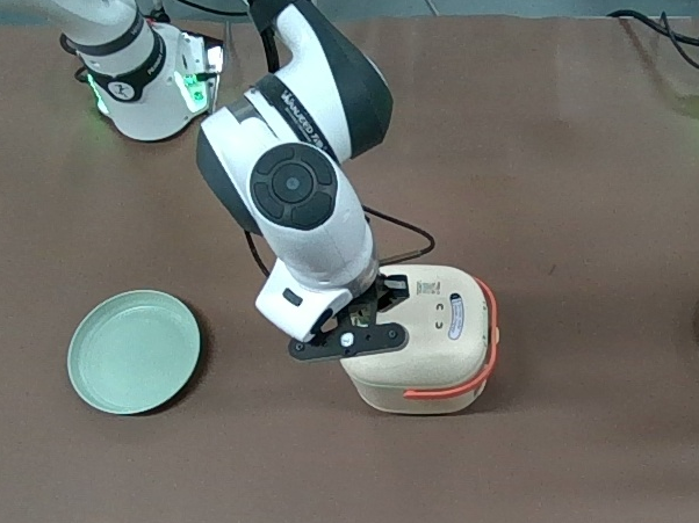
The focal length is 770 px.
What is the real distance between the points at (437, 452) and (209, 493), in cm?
32.7
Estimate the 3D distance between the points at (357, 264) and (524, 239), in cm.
56.4
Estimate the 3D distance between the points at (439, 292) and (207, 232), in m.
0.479
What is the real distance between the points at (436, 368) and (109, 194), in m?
0.695
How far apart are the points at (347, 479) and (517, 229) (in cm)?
47.6
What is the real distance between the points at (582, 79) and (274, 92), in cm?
81.7
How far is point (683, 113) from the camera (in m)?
1.311
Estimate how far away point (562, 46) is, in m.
1.340
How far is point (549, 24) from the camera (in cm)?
136.3
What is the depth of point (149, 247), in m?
1.228
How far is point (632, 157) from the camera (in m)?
1.276
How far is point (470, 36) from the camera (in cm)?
134.6
